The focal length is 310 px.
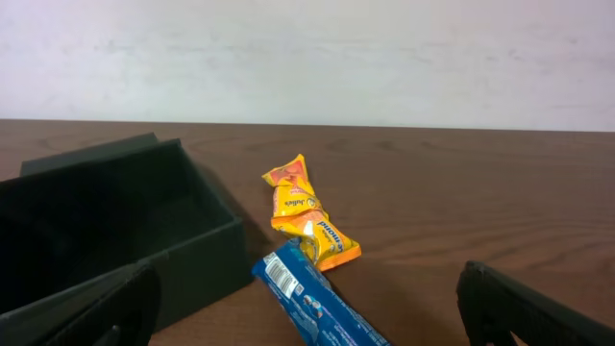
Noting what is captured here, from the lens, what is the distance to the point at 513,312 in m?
0.068

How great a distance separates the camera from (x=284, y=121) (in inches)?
24.84

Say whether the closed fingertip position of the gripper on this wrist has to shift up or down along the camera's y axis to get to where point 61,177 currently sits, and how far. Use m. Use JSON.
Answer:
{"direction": "up", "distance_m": 0.029}

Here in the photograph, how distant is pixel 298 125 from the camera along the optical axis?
0.622 m

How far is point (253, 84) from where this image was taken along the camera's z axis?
0.597m

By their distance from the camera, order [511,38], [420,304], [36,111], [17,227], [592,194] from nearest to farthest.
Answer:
1. [420,304]
2. [17,227]
3. [592,194]
4. [511,38]
5. [36,111]

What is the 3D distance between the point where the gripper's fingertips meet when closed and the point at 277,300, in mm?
204

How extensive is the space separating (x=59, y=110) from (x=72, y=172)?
1.493ft

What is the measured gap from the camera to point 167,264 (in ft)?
0.747

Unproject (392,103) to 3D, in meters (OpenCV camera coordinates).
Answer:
(0.168, -0.130, 0.594)

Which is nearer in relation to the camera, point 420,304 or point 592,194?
point 420,304

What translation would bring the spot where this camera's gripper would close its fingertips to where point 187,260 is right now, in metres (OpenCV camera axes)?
(-0.089, 0.033, 0.143)

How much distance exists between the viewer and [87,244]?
1.115ft

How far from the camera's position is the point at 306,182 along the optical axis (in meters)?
0.403

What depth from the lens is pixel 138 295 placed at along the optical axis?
0.086m

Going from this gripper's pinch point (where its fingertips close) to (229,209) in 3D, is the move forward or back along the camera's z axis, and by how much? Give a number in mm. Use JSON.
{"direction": "forward", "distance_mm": 174}

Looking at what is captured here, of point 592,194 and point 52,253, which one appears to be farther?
point 592,194

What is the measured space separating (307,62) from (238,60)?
12.7 cm

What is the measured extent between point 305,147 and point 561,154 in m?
0.427

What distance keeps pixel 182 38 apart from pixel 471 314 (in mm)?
619

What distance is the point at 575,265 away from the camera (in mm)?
312

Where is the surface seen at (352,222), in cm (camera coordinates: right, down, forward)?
(5.6, 6.0, 37.1)

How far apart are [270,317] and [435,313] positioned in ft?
0.468

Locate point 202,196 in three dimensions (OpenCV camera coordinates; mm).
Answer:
(-113, 27, 345)

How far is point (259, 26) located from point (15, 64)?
0.504 meters

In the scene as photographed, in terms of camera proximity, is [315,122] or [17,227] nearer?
[17,227]

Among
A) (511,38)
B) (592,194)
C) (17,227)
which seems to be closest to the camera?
(17,227)
